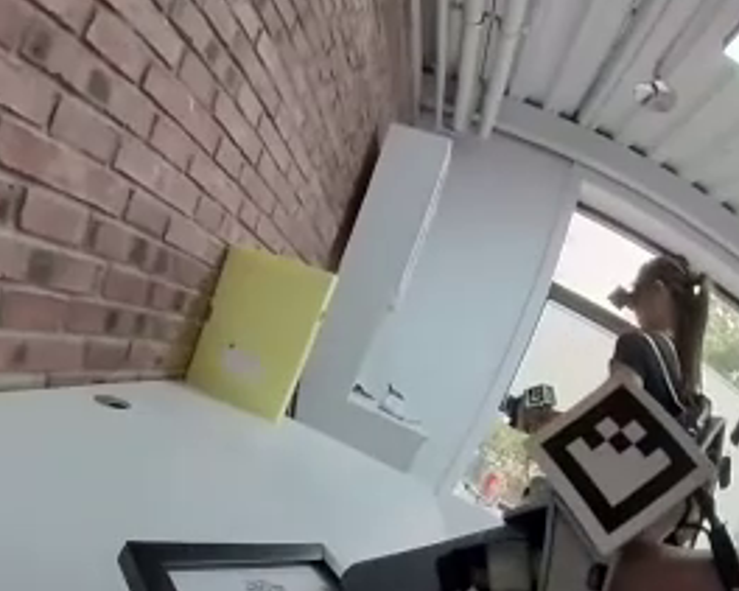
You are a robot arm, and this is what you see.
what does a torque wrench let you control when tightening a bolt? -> how much turning force is applied
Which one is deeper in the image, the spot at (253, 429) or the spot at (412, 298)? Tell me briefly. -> The spot at (412, 298) is further.
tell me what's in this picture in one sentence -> a tilted view of a room with a white table against a brick wall, a yellow panel standing on it, and a person with a ponytail by a window wearing something on their head.
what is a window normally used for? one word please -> light
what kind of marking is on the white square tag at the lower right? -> a black and white pixel-like pattern
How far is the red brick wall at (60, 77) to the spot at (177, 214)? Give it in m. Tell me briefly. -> My estimate is 0.33 meters.
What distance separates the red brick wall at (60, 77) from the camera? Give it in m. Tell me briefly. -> It's 0.39 meters away.
